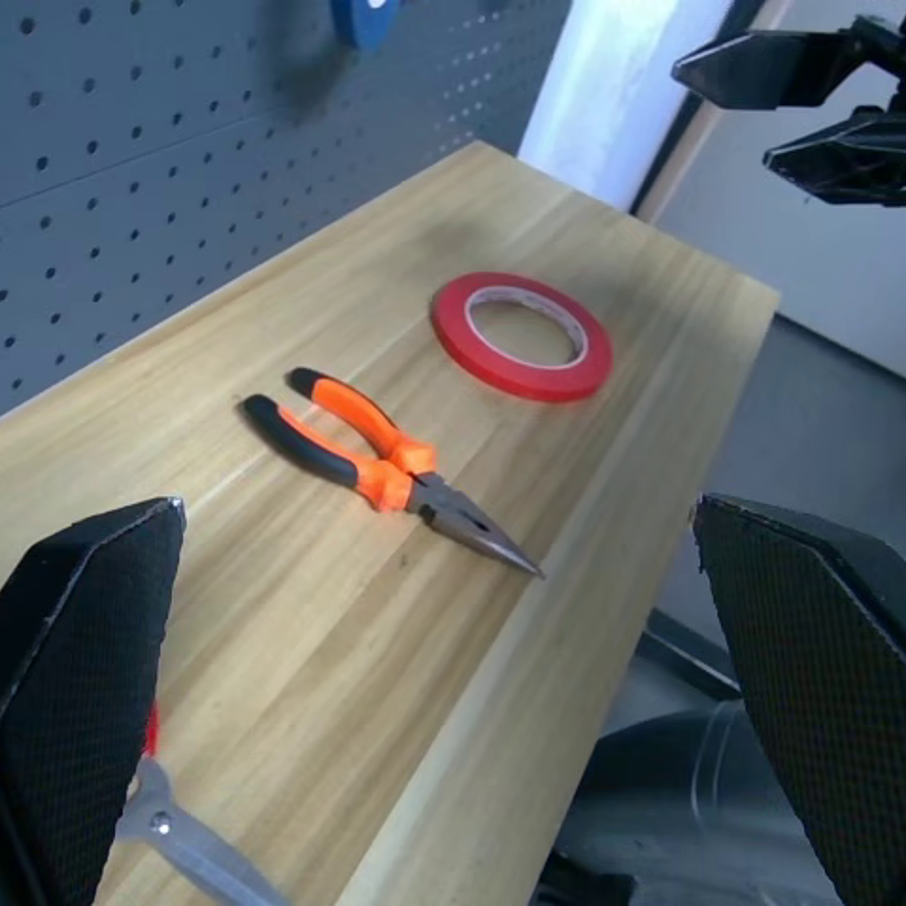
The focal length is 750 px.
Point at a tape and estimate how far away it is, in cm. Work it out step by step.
Location: (567, 382)
Edges: (438, 295), (605, 378)
Size in the image = sqrt((605 - 438)^2 + (378 - 295)^2) = 186 px
Real size ≈ 11.3 cm
Depth = focal length * real size / size in the image = 750 * 11.3 / 186 = 45.6 cm
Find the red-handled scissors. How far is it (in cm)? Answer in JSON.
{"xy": [399, 480], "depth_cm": 34.0}
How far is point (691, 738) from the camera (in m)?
0.41
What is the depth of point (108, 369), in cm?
36.8
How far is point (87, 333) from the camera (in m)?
0.35
